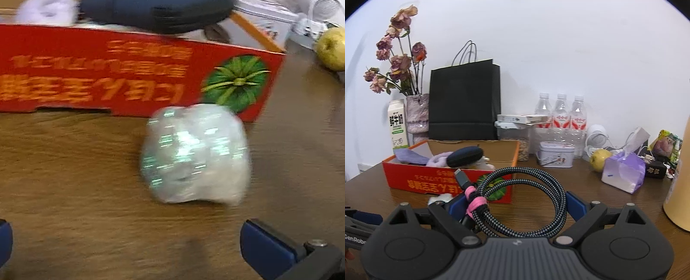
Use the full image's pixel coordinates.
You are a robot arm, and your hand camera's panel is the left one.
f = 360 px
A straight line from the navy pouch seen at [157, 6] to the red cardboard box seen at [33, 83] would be 9.8 centimeters long.
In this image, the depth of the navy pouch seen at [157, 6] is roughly 22.1 centimeters.
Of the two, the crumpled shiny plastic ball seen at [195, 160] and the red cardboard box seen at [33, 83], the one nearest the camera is the crumpled shiny plastic ball.
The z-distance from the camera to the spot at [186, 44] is 24.2 centimeters.
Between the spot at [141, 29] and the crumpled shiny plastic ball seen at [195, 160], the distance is 11.2 centimeters.
